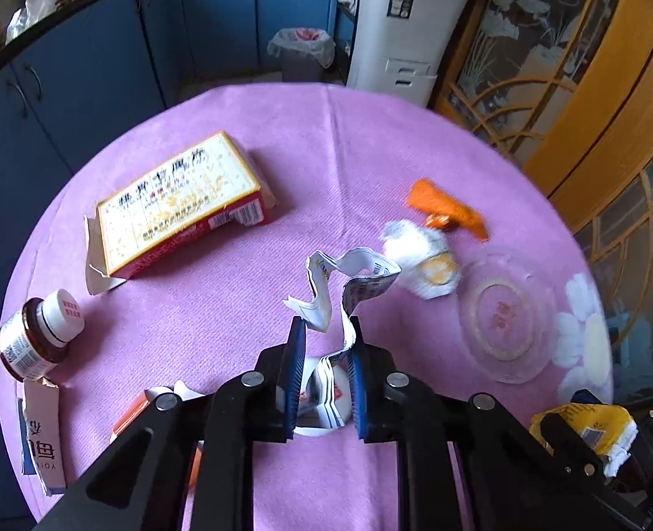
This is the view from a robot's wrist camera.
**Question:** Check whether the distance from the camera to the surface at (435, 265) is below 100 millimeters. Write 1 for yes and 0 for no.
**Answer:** 0

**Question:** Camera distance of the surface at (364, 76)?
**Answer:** Roughly 863 millimeters.

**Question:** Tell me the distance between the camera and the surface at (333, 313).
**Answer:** The surface at (333, 313) sits about 148 millimeters away.

